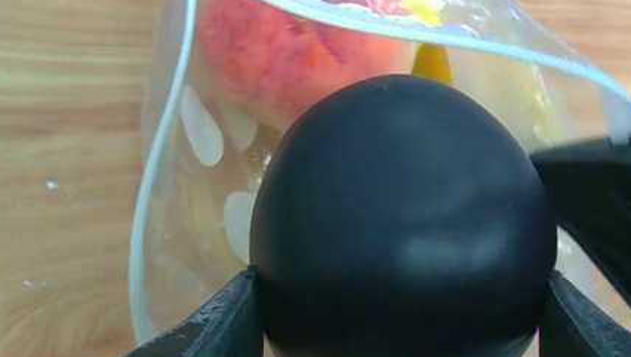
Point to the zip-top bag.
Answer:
(203, 150)

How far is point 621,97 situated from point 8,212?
22.0 centimetres

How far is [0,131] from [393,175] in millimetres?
199

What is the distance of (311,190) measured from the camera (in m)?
0.127

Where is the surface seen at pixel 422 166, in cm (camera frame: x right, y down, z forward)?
(2.1, -0.2, 12.4)

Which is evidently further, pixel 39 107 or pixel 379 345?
pixel 39 107

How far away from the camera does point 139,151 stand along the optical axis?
0.952 feet

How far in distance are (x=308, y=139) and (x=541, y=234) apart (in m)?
0.051

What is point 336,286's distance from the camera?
120 mm

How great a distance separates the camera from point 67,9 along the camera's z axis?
0.300 metres

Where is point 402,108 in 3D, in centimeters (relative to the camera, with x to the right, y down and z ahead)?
(1.8, -1.4, 13.1)

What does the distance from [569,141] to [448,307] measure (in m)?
0.096

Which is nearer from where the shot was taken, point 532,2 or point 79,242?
point 79,242

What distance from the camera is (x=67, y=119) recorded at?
282mm

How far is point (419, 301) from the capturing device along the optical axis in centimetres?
11.8

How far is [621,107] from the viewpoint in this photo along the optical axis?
0.164m

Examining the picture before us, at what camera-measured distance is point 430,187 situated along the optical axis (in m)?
0.121

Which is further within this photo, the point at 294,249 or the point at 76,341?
the point at 76,341
